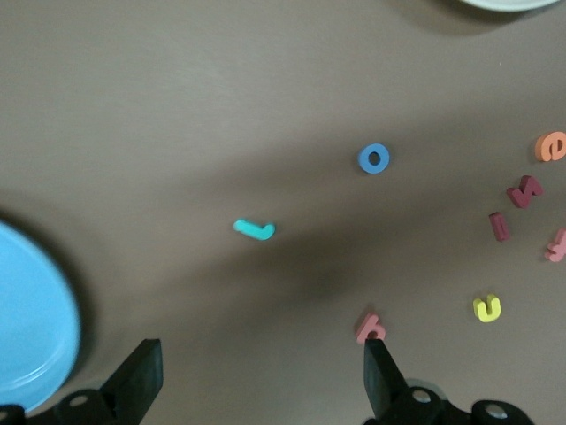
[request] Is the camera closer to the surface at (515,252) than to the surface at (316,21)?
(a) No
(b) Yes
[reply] a
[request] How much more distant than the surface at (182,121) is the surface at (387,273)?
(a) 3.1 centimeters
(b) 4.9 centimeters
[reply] b
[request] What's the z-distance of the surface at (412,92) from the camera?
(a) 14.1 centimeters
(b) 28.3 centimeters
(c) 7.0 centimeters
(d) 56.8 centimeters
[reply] b
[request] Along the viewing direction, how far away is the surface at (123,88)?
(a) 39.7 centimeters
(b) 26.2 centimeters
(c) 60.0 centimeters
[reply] b
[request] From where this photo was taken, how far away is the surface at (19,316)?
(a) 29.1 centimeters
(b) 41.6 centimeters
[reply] a
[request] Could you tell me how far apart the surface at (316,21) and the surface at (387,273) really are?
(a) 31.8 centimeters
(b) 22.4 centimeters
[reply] b
